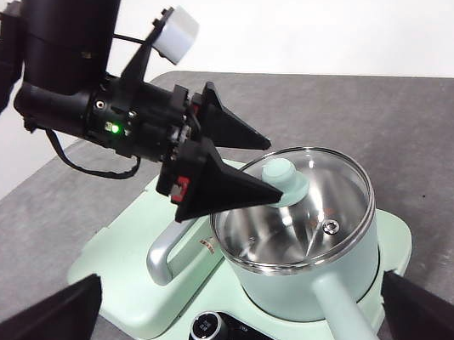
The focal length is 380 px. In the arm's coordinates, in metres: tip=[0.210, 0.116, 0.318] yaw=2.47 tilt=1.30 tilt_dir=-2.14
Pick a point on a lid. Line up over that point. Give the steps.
Lid: at (299, 211)
Going straight down, the gripper lands: below the picture
Error right in the picture ≈ 0.009 m
Error up in the picture ≈ 0.183 m
Picture right, in the arm's axes = (cos(yaw), sin(yaw)) = (cos(2.47), sin(2.47)) = (-0.783, 0.622)
Picture up, in the arm's axes = (-sin(yaw), cos(yaw)) = (-0.622, -0.783)
Move = error right × picture right + error up × picture up = 0.009 × (-0.783, 0.622) + 0.183 × (-0.622, -0.783) = (-0.121, -0.138) m
Target = tip + move = (0.210, 0.116) + (-0.121, -0.138) = (0.089, -0.022) m
Distance to move = √((-0.121)² + (-0.138)²) = 0.184 m
Lined up to begin with (within 0.02 m)? 0.184 ≥ 0.02, so no
